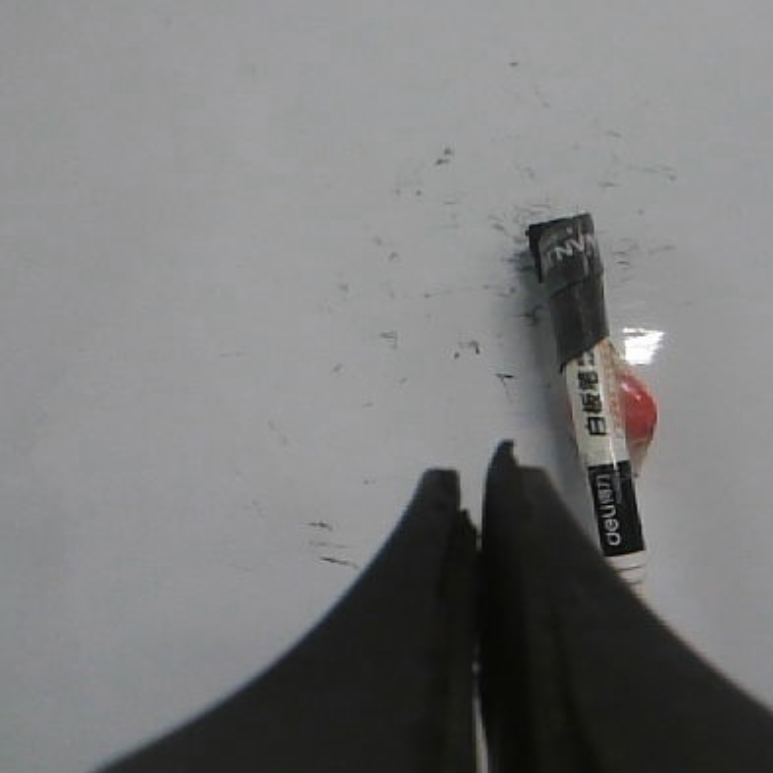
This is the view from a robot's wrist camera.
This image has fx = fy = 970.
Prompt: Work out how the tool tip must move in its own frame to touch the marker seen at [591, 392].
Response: Right: 3.5 centimeters; down: 5.4 centimeters; forward: 17.7 centimeters.

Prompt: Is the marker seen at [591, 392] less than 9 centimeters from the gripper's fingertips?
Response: No.

